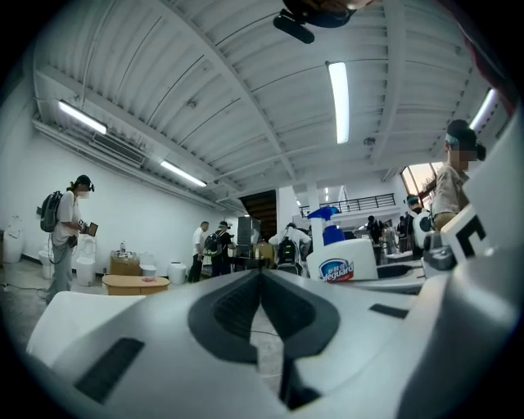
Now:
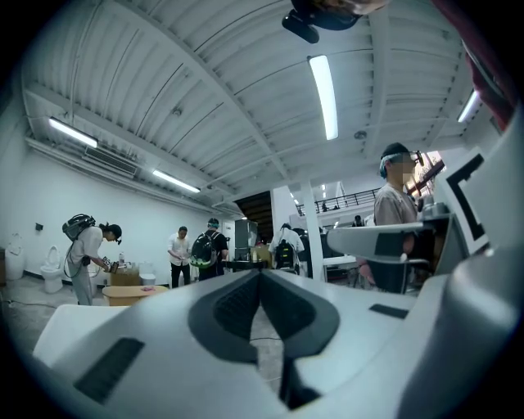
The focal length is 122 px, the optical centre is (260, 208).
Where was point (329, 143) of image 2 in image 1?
[338, 147]
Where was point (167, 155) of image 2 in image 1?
[176, 147]
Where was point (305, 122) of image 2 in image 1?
[318, 124]
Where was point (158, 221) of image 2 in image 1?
[161, 212]
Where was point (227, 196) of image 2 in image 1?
[232, 193]
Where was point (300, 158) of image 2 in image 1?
[309, 159]
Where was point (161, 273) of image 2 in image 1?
[162, 265]
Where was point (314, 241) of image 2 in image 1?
[317, 242]
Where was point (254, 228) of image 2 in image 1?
[257, 226]
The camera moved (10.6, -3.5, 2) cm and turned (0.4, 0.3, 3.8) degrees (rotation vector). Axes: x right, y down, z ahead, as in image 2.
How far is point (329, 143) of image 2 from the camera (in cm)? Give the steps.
Match in image 1: (338, 147)
Lens distortion: too large to triangulate
Depth by eye ≈ 204.1 cm
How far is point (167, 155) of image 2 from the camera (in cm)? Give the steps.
Match in image 1: (176, 147)
Lens distortion: too large to triangulate
Depth by eye ≈ 191.7 cm
